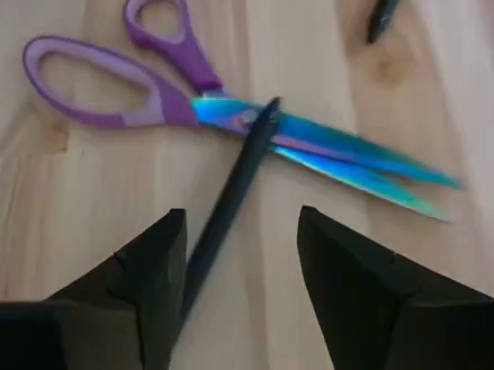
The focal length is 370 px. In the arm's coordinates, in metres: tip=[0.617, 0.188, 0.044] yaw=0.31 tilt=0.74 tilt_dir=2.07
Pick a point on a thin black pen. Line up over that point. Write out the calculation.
Thin black pen: at (233, 208)
Spot straight below the gripper: (259, 250)
Gap right in the image ≈ -0.009 m
Gap up in the image ≈ 0.017 m
Image right, in the arm's axes = (cos(yaw), sin(yaw)) = (cos(0.31), sin(0.31)) = (0.952, 0.305)
Image up, in the arm's axes = (-sin(yaw), cos(yaw)) = (-0.305, 0.952)
Move = gap right × image right + gap up × image up = -0.009 × (0.952, 0.305) + 0.017 × (-0.305, 0.952) = (-0.014, 0.013) m
Goal = tip + move = (0.617, 0.188) + (-0.014, 0.013) = (0.603, 0.201) m
Length of the move = √((-0.014)² + 0.013²) = 0.019 m
Lined up to begin with (within 0.02 m)? 0.019 < 0.02, so yes
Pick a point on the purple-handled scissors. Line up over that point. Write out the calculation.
Purple-handled scissors: at (192, 107)
Spot straight below the gripper: (259, 250)
Gap right in the image ≈ -0.027 m
Gap up in the image ≈ 0.064 m
Image right, in the arm's axes = (cos(yaw), sin(yaw)) = (cos(0.31), sin(0.31)) = (0.952, 0.305)
Image up, in the arm's axes = (-sin(yaw), cos(yaw)) = (-0.305, 0.952)
Move = gap right × image right + gap up × image up = -0.027 × (0.952, 0.305) + 0.064 × (-0.305, 0.952) = (-0.045, 0.053) m
Goal = tip + move = (0.617, 0.188) + (-0.045, 0.053) = (0.572, 0.241) m
Length of the move = √((-0.045)² + 0.053²) = 0.070 m
Lined up to begin with (within 0.02 m)? 0.070 ≥ 0.02, so no
